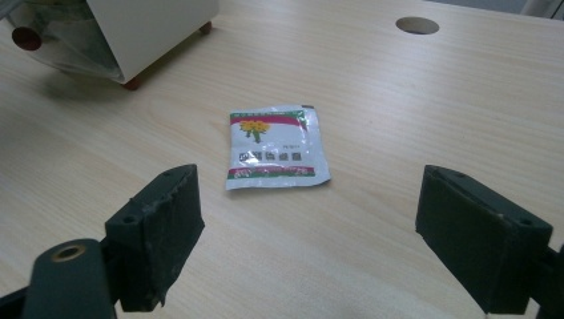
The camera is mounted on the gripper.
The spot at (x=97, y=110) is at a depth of 0.25 m.
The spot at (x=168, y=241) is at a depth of 0.07 m.
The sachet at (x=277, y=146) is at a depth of 0.21 m.
